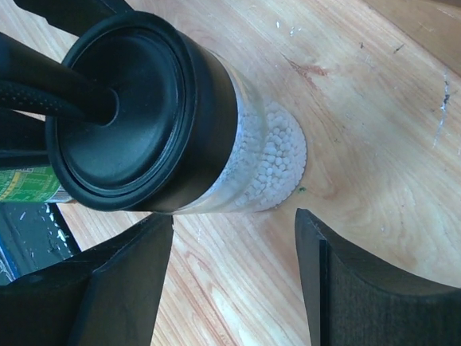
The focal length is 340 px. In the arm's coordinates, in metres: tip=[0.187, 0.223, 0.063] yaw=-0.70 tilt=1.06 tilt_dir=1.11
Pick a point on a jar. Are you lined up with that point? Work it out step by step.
Jar: pixel (174, 119)
Where the gripper would land if it went straight down: (232, 217)
Error right in the picture ≈ 0.013 m (measured in the arm's xy plane; from this camera angle, the point appears left of the landing spot)
Error up in the picture ≈ 0.025 m
Picture right, in the arm's axes = (cos(yaw), sin(yaw)) = (cos(-0.70), sin(-0.70)) = (0.765, -0.644)
Picture up, in the arm's axes = (-sin(yaw), cos(yaw)) = (0.644, 0.765)
Move = error right × picture right + error up × picture up = 0.013 × (0.765, -0.644) + 0.025 × (0.644, 0.765) = (0.026, 0.011) m
Goal = tip + move = (0.187, 0.223) + (0.026, 0.011) = (0.213, 0.234) m
Distance to move = √(0.026² + 0.011²) = 0.028 m
Lined up (within 0.02 m)? 0.028 ≥ 0.02, so no
